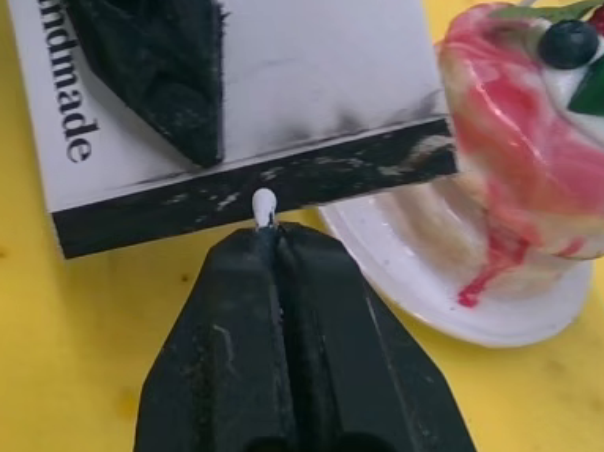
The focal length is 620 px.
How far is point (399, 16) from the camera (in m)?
0.117
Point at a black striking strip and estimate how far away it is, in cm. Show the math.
Location: (415, 153)
Edge pixels: (59, 239), (453, 144)
Size in pixels = sqrt((453 - 59)^2 + (239 - 144)^2) = 405 px
Real size ≈ 8.2 cm
Depth = focal length * real size / size in pixels = 620 * 8.2 / 405 = 12.6 cm
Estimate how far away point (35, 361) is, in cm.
15.5
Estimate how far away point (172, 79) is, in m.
0.120
